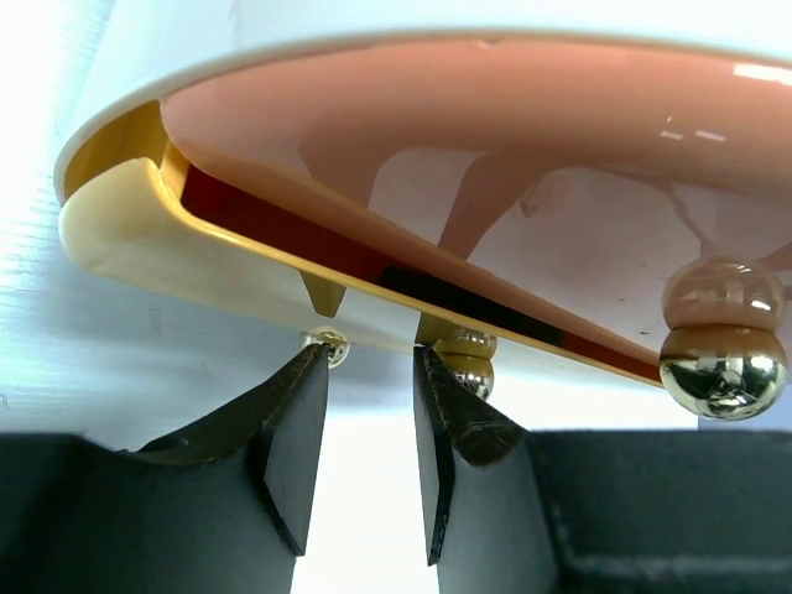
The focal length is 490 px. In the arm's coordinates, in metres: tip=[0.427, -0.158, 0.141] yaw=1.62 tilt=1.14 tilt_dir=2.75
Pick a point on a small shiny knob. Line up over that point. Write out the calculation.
Small shiny knob: at (724, 371)
Going straight down, the gripper lands at: (207, 349)
Gap right in the picture ≈ 0.016 m
Gap up in the picture ≈ -0.001 m
Picture right, in the arm's axes = (cos(yaw), sin(yaw)) = (cos(1.62), sin(1.62)) = (-0.049, 0.999)
Picture up, in the arm's axes = (-sin(yaw), cos(yaw)) = (-0.999, -0.049)
Move = gap right * picture right + gap up * picture up = 0.016 * (-0.049, 0.999) + (-0.001) * (-0.999, -0.049) = (0.000, 0.016) m
New position = tip + move = (0.427, -0.158) + (0.000, 0.016) = (0.427, -0.142) m
Length of the move = sqrt(0.000^2 + 0.016^2) = 0.016 m
Already lined up (within 0.02 m)? 0.016 < 0.02, so yes
